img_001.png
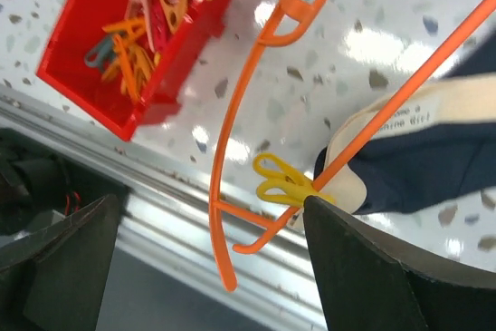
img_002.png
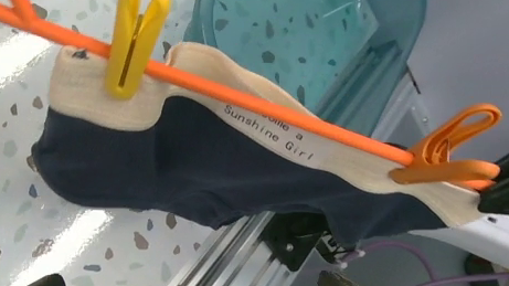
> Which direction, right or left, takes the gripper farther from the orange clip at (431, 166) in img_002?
left
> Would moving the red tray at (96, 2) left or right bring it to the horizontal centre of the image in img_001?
right
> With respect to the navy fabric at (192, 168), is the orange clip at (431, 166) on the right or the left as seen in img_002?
right
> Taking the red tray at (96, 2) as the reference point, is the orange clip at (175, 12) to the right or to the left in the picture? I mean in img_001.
right
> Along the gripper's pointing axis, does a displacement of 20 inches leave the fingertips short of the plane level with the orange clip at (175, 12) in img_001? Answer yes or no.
no
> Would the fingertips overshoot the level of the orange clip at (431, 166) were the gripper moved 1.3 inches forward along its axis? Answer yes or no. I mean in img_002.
no
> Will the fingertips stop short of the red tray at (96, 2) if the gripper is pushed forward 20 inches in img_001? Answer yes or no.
no
